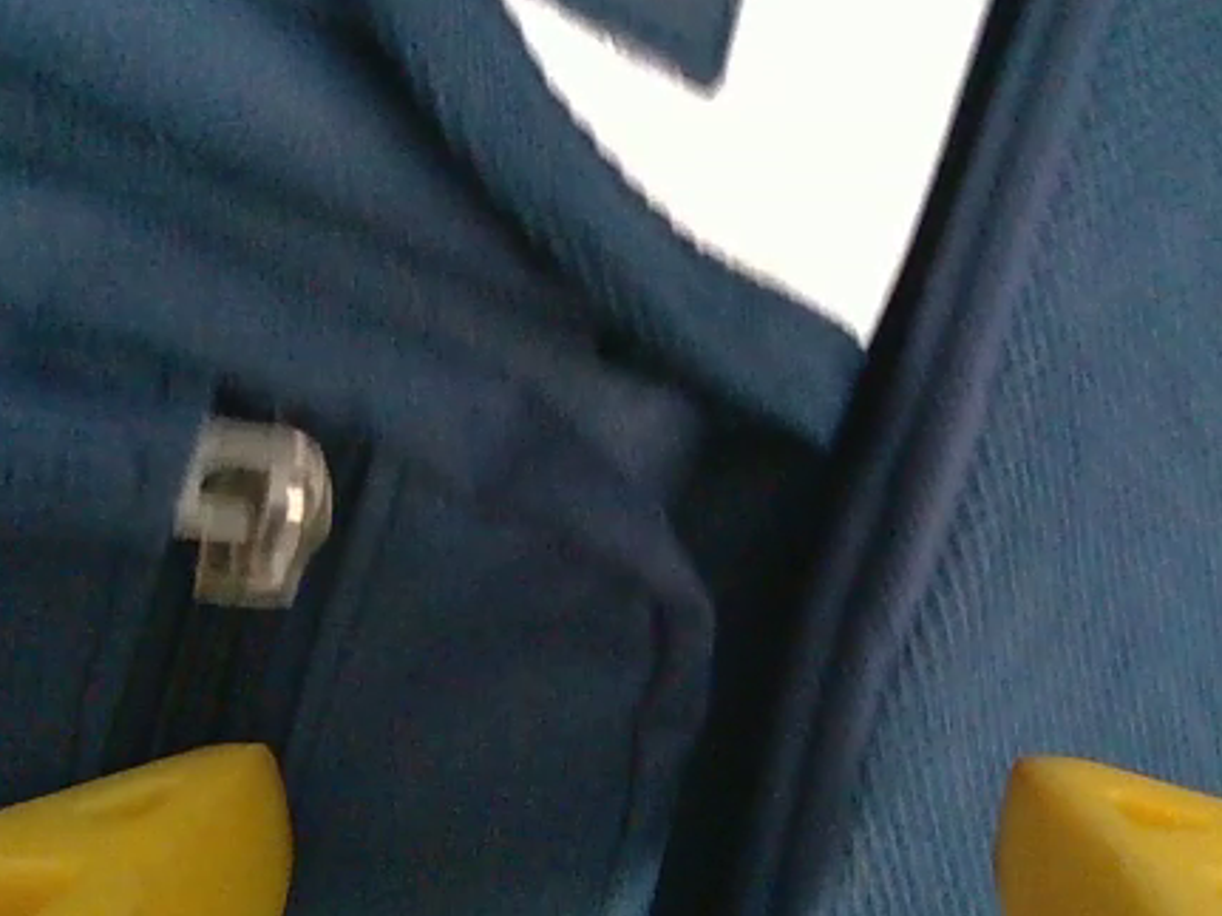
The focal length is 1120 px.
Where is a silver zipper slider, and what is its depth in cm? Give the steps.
Pixel: (256, 506)
Endpoints: (243, 605), (263, 427)
Size in pixels = sqrt((263 - 243)^2 + (605 - 427)^2) = 179 px
Actual size: about 1.5 cm
Distance = focal length * actual size / size in pixels = 1120 * 1.5 / 179 = 9.4 cm
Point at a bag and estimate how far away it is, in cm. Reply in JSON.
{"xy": [236, 372], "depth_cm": 8.7}
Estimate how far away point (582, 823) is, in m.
0.106
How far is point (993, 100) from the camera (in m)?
0.132
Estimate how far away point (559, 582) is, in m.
0.103
